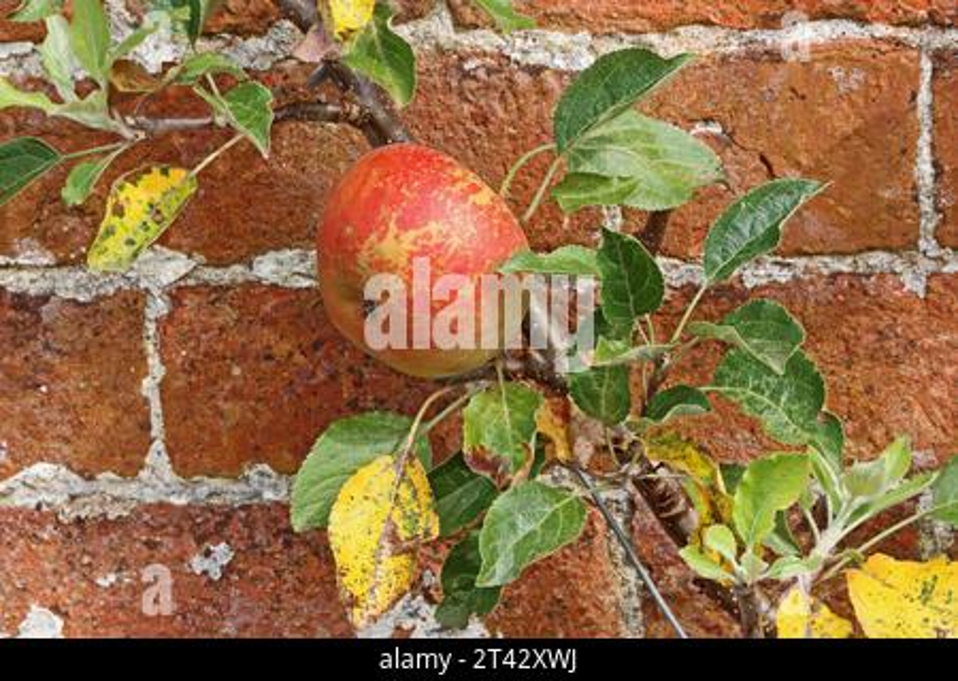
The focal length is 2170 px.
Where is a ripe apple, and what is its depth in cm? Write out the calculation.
Pixel: (411, 247)
Opposite edges: (409, 145), (418, 375)
Span in the image = sqrt((418 - 409)^2 + (375 - 145)^2) = 230 px
Real span: about 8.0 cm
Distance from the camera = focal length * real span / span in the image = 2170 * 8.0 / 230 = 75.5 cm
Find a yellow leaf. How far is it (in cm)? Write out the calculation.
Pixel: (380, 535)
Opposite edges: (358, 626), (394, 460)
Span in the image = sqrt((394 - 358)^2 + (626 - 460)^2) = 170 px
Real span: about 6.1 cm
Distance from the camera = focal length * real span / span in the image = 2170 * 6.1 / 170 = 77.9 cm
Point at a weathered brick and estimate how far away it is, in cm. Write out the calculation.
Pixel: (754, 137)
Opposite edges: (409, 115), (912, 154)
Span in the image = sqrt((912 - 409)^2 + (154 - 115)^2) = 505 px
Real span: about 20.1 cm
Distance from the camera = focal length * real span / span in the image = 2170 * 20.1 / 505 = 86.4 cm
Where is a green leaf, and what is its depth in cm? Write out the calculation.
Pixel: (646, 160)
Opposite edges: (575, 143), (720, 177)
Span in the image = sqrt((720 - 575)^2 + (177 - 143)^2) = 149 px
Real span: about 5.4 cm
Distance from the camera = focal length * real span / span in the image = 2170 * 5.4 / 149 = 78.6 cm
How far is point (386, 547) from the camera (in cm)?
77.8
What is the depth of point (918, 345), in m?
0.872
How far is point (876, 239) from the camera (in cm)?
86.7
